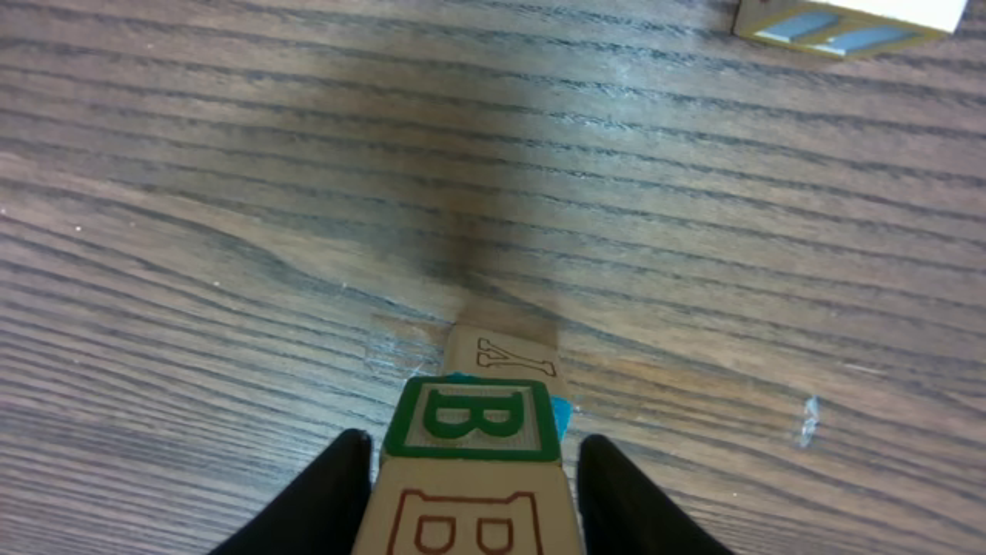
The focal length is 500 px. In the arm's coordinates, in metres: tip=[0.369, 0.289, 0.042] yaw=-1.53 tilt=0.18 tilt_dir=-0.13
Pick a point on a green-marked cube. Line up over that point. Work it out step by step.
Green-marked cube: at (464, 417)
Going straight down, the gripper lands at: (484, 358)
Offset right in the picture ~ -0.005 m
Offset up in the picture ~ 0.011 m (as if seen from straight overhead; perspective puts the point's pixel below the landing spot)
Picture right, in the arm's axes = (cos(yaw), sin(yaw)) = (cos(-1.53), sin(-1.53)) = (0.041, -0.999)
Picture up, in the arm's axes = (-sin(yaw), cos(yaw)) = (0.999, 0.041)
Move = offset right * picture right + offset up * picture up = -0.005 * (0.041, -0.999) + 0.011 * (0.999, 0.041) = (0.011, 0.005) m
Target = tip + move = (0.369, 0.289) + (0.011, 0.005) = (0.380, 0.294) m
Distance to move = sqrt(0.011**2 + 0.005**2) = 0.012 m
Lined up before the move (within 0.02 m)? 0.012 < 0.02, so yes
